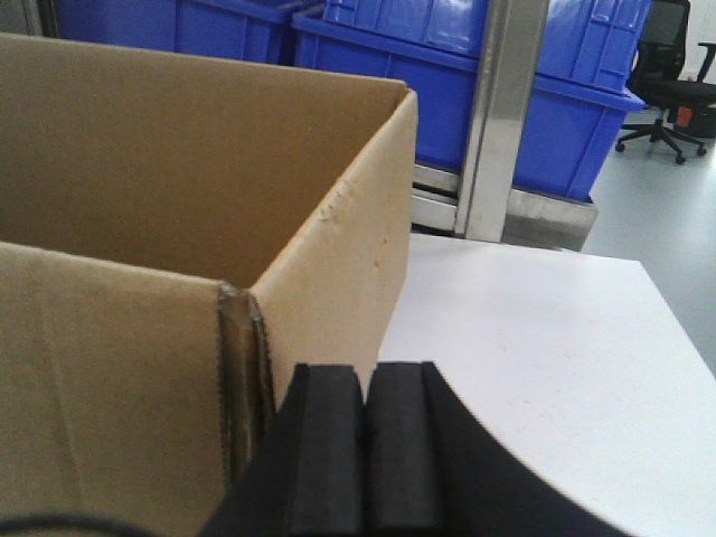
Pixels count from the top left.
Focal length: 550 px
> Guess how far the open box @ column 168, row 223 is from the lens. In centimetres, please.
46.3 centimetres
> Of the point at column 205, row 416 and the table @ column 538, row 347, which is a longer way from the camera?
the table @ column 538, row 347
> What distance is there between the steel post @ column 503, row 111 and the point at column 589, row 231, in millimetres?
213 millimetres
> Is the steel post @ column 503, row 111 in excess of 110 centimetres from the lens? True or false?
false
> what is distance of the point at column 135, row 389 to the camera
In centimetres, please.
15.0 centimetres
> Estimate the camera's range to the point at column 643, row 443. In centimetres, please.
45.1 centimetres
